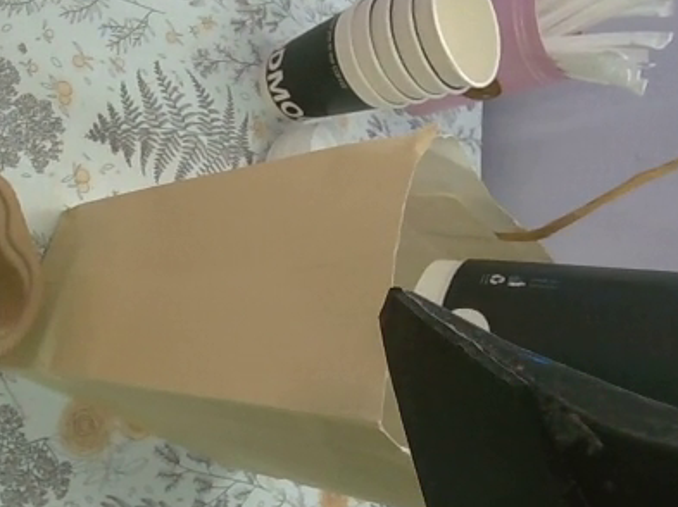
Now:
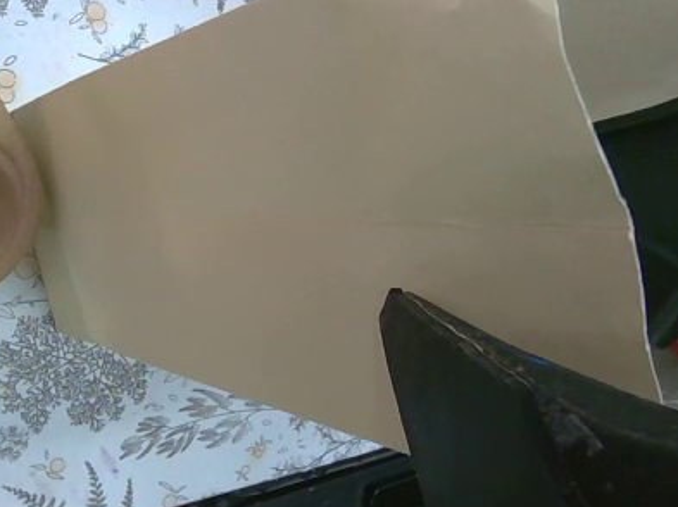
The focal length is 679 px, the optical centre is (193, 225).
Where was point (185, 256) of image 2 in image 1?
[137, 355]
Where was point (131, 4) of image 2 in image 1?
[110, 175]
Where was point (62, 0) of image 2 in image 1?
[60, 164]
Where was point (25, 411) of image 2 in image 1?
out of view
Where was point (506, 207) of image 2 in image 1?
[338, 328]
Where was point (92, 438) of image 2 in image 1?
out of view
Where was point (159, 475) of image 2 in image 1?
out of view
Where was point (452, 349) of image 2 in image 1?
on the gripper
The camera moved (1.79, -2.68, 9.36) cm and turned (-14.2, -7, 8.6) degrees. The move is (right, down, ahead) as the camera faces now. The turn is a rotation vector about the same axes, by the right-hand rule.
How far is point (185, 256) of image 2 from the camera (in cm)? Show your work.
Match in image 1: (137, 355)
Lens distortion: small
Corrected for the turn = (137, 355) rotated by (14.2, 7, -8.6) degrees = (228, 186)
Parallax in y = 186 - 256 = -70 px
Pixels from centre = 186 - 225 = -39 px
Depth = (focal length · move down - pixels from centre · move ahead) / parallax = (679 · (-2.68) - (-39) · 9.36) / (-70) = (-1819.72 - (-365.04)) / (-70) = -1454.68 / (-70) = 20.8 cm
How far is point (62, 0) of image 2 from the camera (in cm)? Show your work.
Match in image 1: (60, 164)
Lens distortion: small
Corrected for the turn = (60, 164) rotated by (14.2, 7, -8.6) degrees = (119, 6)
Parallax in x = 119 - 62 = 57 px
Pixels from centre = 119 - 193 = -74 px
Depth = (focal length · move right - pixels from centre · move ahead) / parallax = (679 · 1.79 - (-74) · 9.36) / 57 = (1215.41 - (-692.64)) / 57 = 1908.05 / 57 = 33.5 cm
